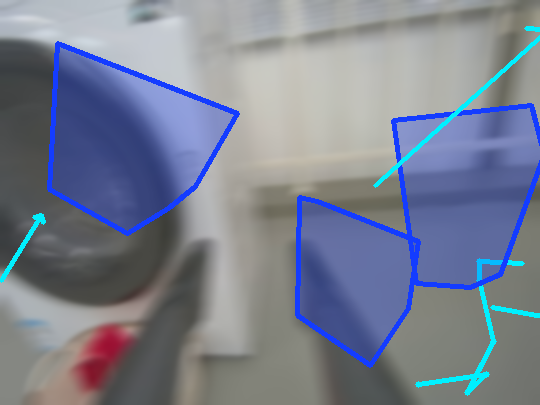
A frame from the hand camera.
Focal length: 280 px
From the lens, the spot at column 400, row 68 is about 1.32 m away.
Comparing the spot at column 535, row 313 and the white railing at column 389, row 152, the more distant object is the white railing at column 389, row 152.
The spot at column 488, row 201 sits 1.29 m from the camera.
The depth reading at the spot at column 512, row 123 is 1.41 m.
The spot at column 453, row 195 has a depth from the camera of 1.29 m.
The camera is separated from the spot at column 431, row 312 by 0.74 m.
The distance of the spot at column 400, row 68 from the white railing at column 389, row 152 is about 0.36 m.
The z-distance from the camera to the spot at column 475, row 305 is 0.75 m.
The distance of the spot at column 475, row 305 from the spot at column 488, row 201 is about 0.74 m.
